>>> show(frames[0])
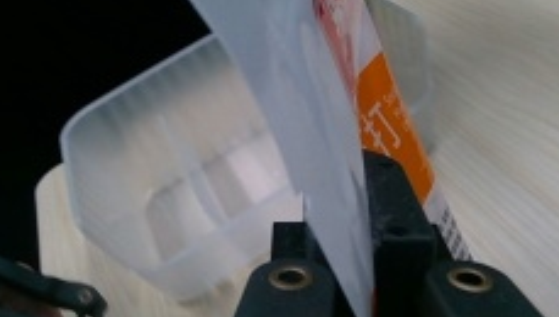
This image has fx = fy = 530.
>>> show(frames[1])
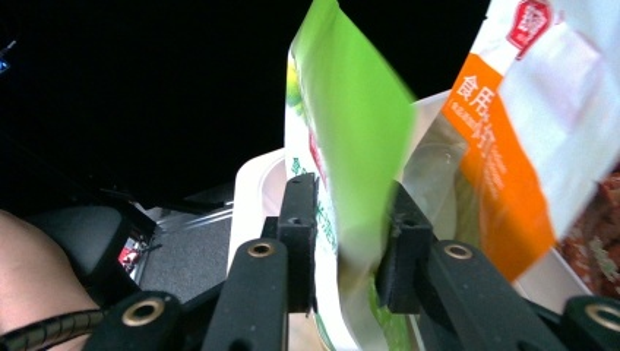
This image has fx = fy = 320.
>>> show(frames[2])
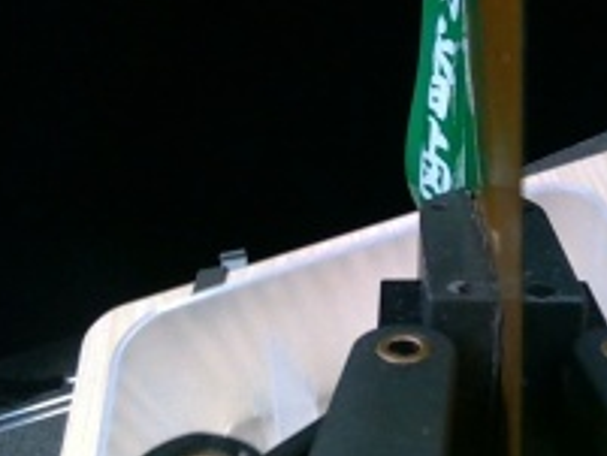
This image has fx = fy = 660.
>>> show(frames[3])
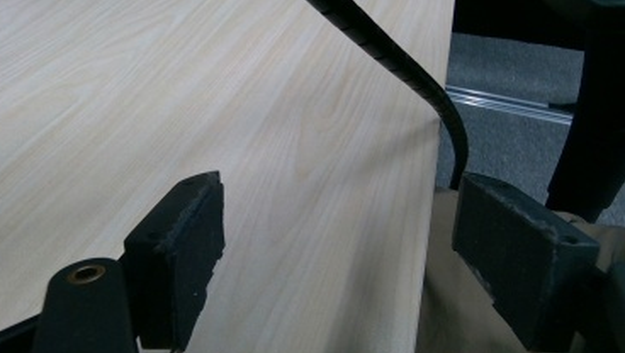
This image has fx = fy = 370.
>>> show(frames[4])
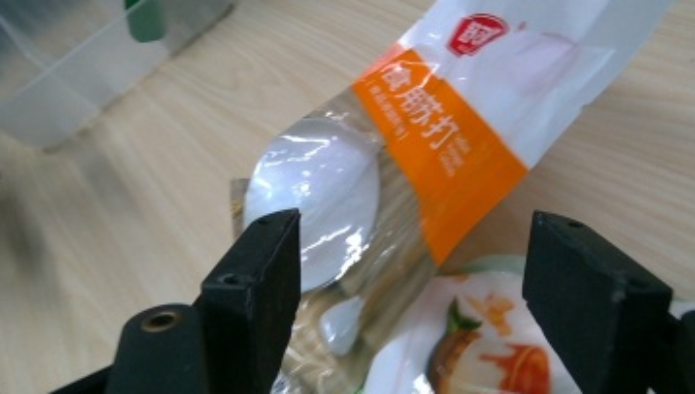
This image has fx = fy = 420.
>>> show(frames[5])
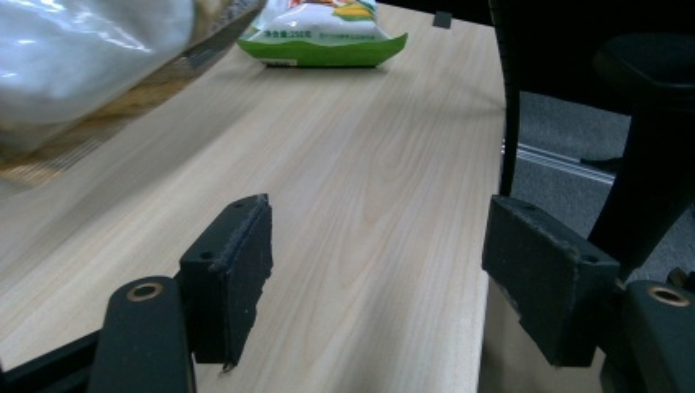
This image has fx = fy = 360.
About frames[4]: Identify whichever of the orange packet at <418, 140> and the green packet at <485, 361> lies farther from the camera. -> orange packet
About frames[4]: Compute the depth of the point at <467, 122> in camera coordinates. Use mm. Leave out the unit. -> 164
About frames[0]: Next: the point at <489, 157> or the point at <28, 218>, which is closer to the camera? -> point at <489, 157>
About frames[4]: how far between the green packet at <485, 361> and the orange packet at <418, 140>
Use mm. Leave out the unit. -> 90
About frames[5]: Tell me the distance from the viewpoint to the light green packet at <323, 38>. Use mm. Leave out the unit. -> 294
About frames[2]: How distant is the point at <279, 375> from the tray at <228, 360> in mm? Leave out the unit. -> 31
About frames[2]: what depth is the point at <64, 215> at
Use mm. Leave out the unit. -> 1043
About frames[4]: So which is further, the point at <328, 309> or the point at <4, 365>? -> point at <4, 365>
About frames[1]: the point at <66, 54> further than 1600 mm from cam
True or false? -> false
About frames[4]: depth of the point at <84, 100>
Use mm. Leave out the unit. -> 353
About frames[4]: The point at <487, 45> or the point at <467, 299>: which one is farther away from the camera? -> point at <487, 45>
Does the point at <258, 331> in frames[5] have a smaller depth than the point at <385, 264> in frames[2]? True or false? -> true
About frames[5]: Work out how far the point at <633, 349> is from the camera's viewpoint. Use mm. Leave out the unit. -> 60
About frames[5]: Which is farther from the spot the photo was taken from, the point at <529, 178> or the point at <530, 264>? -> point at <529, 178>
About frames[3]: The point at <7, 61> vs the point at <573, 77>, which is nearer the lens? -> point at <7, 61>
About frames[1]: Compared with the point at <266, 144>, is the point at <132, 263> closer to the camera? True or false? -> false
